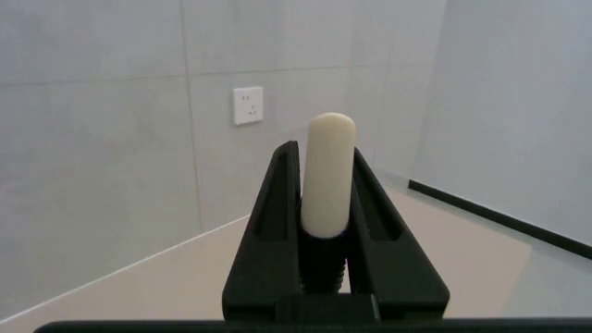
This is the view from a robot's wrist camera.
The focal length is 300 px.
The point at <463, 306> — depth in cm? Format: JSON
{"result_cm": 62.7}
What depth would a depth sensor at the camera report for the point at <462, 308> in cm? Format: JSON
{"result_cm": 62.3}
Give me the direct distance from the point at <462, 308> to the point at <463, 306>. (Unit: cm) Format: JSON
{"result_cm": 0.8}
